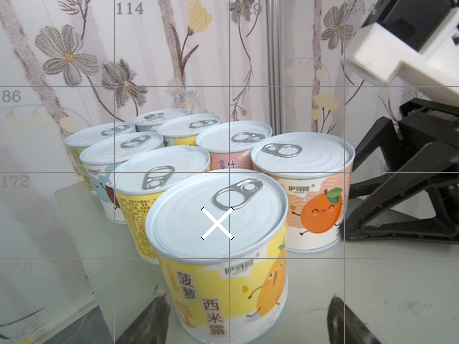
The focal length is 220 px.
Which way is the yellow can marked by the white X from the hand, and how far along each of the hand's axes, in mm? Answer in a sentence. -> The move is 13 millimetres to the left, 20 millimetres up and 28 millimetres forward.
